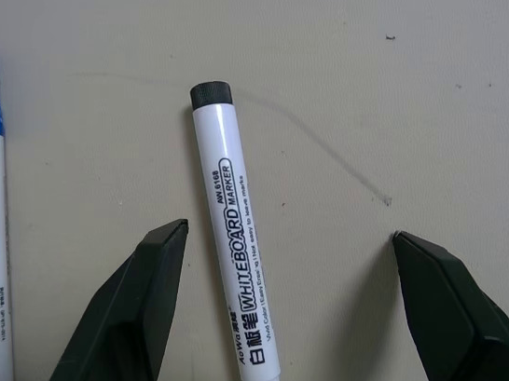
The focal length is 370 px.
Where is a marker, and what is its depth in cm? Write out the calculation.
Location: (215, 120)
Opposite edges: (215, 239), (255, 232)
Apparent size = √((255 - 215)² + (239 - 232)²) = 41 px
Real size ≈ 1.4 cm
Depth = focal length × real size / apparent size = 370 × 1.4 / 41 = 12.6 cm
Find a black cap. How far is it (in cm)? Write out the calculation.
Location: (209, 92)
Opposite edges: (191, 97), (229, 91)
Apparent size = √((229 - 191)² + (97 - 91)²) = 38 px
Real size ≈ 1.3 cm
Depth = focal length × real size / apparent size = 370 × 1.3 / 38 = 12.7 cm
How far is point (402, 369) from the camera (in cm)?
13.2
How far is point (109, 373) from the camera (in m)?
0.074
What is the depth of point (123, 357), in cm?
7.9
